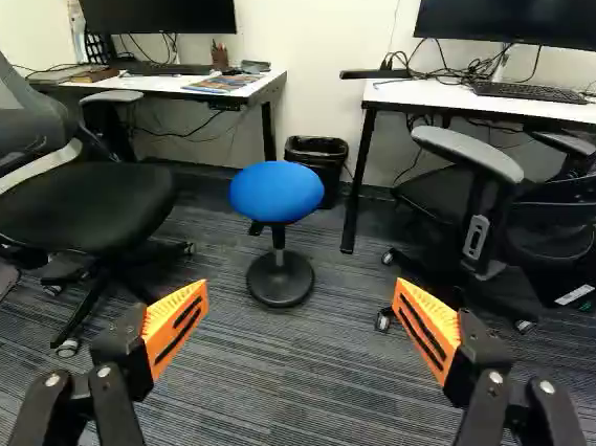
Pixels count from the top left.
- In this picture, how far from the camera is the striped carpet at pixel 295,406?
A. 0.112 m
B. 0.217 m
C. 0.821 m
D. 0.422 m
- C. 0.821 m
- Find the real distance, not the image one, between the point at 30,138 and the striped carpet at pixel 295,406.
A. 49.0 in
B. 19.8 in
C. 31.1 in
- A. 49.0 in
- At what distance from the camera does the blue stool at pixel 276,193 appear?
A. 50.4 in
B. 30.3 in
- B. 30.3 in
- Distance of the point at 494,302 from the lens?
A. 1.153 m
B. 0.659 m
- A. 1.153 m
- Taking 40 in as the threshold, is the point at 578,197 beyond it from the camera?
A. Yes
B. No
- B. No
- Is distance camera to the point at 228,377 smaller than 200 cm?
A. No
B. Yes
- B. Yes
